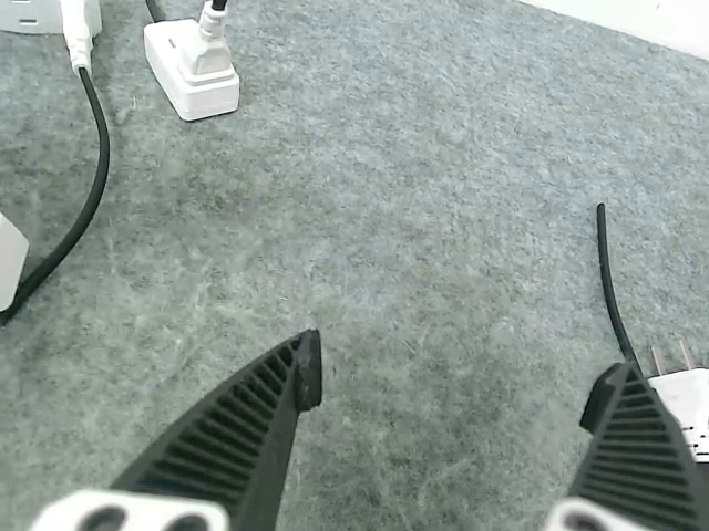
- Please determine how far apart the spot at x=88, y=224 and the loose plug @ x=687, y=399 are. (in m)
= 0.242
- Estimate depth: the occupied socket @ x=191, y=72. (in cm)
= 21.3
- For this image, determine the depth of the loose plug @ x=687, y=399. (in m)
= 0.202
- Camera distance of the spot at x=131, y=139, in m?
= 0.216
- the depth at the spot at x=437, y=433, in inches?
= 7.2
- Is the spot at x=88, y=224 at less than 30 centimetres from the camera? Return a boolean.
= true
